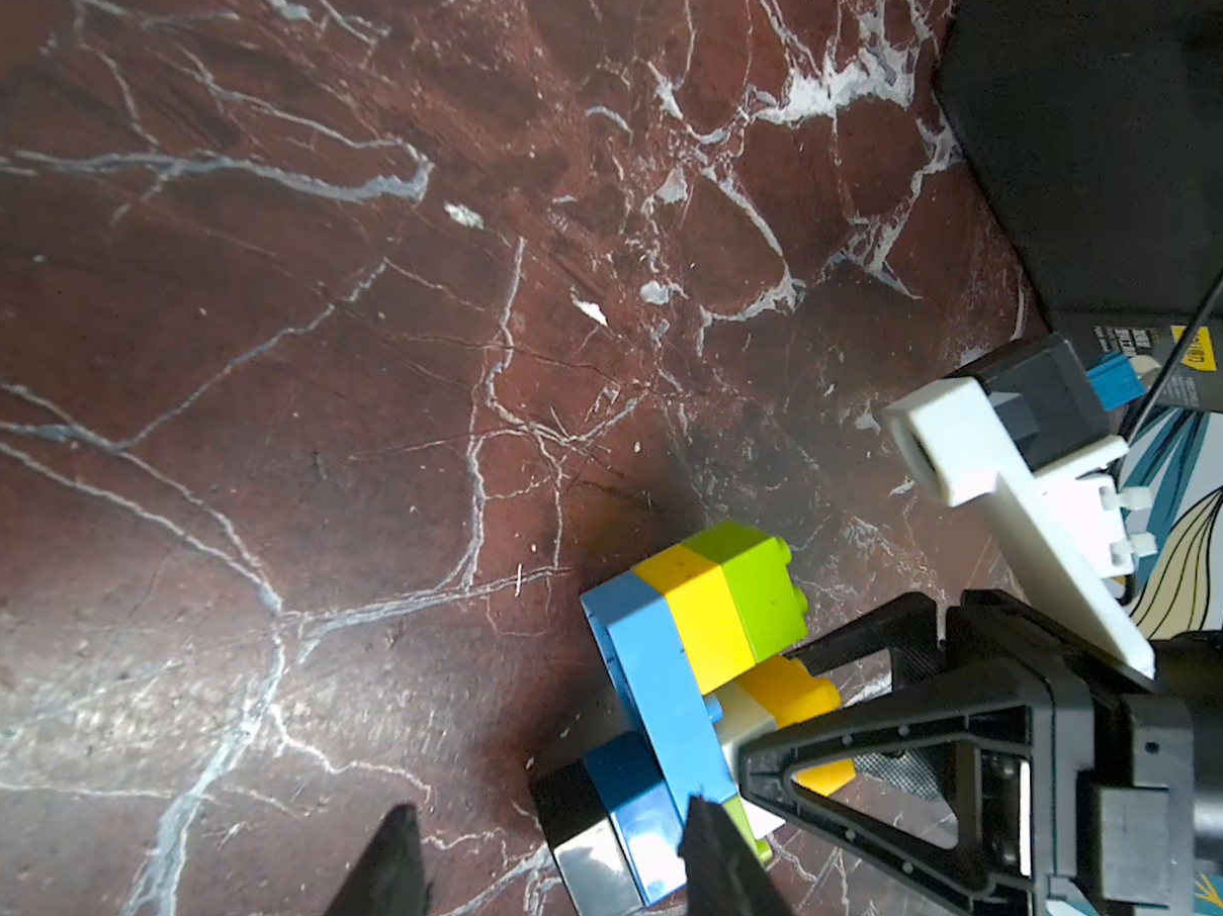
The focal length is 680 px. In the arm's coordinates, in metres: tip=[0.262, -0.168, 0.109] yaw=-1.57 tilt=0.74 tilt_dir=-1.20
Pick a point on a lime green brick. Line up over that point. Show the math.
Lime green brick: at (748, 552)
Going straight down, the gripper lands at: (302, 599)
Error right in the picture ≈ 0.113 m
Error up in the picture ≈ -0.003 m
Picture right, in the arm's axes = (cos(yaw), sin(yaw)) = (cos(-1.57), sin(-1.57)) = (0.001, -1.000)
Picture up, in the arm's axes = (-sin(yaw), cos(yaw)) = (1.000, 0.001)
Move = error right × picture right + error up × picture up = 0.113 × (0.001, -1.000) + (-0.003) × (1.000, 0.001) = (-0.003, -0.113) m
Target = tip + move = (0.262, -0.168) + (-0.003, -0.113) = (0.259, -0.281) m
Length of the move = √((-0.003)² + (-0.113)²) = 0.113 m
Lined up already (within 0.02 m)? 0.113 ≥ 0.02, so no
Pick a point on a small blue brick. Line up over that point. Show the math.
Small blue brick: at (626, 774)
Going straight down, the gripper lands at: (302, 599)
Error right in the picture ≈ 0.081 m
Error up in the picture ≈ -0.068 m
Picture right, in the arm's axes = (cos(yaw), sin(yaw)) = (cos(-1.57), sin(-1.57)) = (0.001, -1.000)
Picture up, in the arm's axes = (-sin(yaw), cos(yaw)) = (1.000, 0.001)
Move = error right × picture right + error up × picture up = 0.081 × (0.001, -1.000) + (-0.068) × (1.000, 0.001) = (-0.068, -0.081) m
Target = tip + move = (0.262, -0.168) + (-0.068, -0.081) = (0.194, -0.249) m
Length of the move = √((-0.068)² + (-0.081)²) = 0.106 m
Lined up already (within 0.02 m)? 0.106 ≥ 0.02, so no
